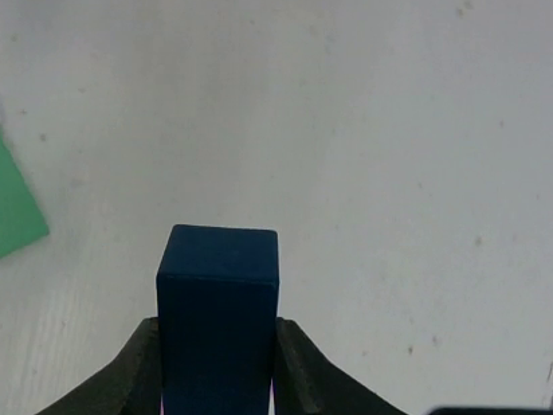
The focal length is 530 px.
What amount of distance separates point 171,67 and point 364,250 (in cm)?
18.1

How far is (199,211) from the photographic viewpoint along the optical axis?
31.6cm

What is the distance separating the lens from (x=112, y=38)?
288 millimetres

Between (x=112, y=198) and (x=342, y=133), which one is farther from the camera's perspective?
(x=342, y=133)

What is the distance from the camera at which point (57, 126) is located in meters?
0.274

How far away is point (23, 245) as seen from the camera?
258 millimetres

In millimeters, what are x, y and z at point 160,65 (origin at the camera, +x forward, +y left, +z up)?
(303, 66, 80)

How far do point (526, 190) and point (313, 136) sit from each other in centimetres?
22.5

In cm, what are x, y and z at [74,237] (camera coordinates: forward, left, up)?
(27.8, 11.0, -1.6)

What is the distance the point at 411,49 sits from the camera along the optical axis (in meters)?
0.400

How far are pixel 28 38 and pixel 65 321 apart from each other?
0.149 meters

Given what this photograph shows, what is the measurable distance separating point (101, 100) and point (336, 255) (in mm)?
184

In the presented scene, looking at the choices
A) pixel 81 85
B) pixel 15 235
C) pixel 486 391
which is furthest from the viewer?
pixel 486 391

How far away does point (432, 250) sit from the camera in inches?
16.37

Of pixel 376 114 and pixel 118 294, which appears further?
pixel 376 114

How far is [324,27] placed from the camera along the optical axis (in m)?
0.360

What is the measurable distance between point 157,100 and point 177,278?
199 mm

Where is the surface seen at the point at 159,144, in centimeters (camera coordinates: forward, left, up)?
(30.2, 6.8, 3.6)

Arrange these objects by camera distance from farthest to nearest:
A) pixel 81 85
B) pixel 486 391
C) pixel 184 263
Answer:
pixel 486 391, pixel 81 85, pixel 184 263

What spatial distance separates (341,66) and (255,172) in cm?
9.7

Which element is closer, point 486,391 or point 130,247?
point 130,247

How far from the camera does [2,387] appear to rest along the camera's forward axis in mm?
259

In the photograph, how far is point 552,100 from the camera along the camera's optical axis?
488 mm
